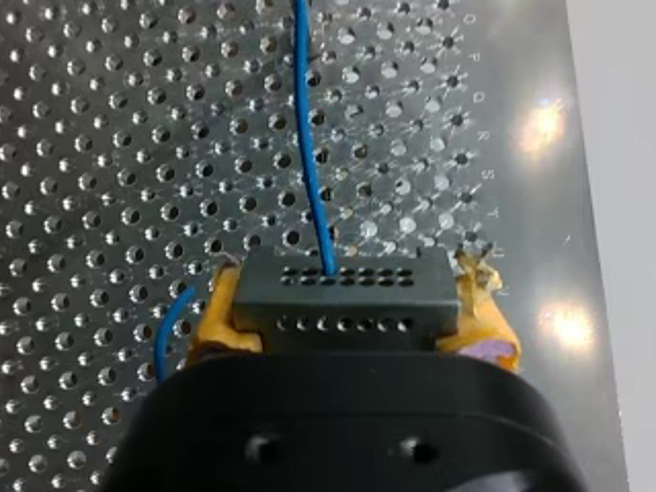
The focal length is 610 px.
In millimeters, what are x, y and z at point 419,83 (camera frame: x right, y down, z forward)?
(47, -83, 313)

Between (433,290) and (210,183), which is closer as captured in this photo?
(433,290)

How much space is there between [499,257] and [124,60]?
217 mm

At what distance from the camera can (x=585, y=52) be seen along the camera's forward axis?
314mm

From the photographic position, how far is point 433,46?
314 mm

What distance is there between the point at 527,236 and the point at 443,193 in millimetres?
47

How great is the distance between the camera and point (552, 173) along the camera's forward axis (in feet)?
1.010

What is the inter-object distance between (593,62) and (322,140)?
14.4cm

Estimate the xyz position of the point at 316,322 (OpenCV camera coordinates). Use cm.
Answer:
(-0.2, 1.5, 11.7)

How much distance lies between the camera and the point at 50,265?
0.319m

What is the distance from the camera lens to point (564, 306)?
30.4 cm

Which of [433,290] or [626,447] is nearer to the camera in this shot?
[433,290]

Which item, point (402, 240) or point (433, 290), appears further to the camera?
point (402, 240)

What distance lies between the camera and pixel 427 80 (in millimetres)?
313

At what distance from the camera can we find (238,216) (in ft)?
1.030

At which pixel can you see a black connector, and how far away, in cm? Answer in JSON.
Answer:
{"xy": [343, 308], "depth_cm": 11.5}

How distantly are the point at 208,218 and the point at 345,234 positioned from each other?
71 mm

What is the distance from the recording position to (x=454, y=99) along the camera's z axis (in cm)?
31.2

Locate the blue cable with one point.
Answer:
(310,154)
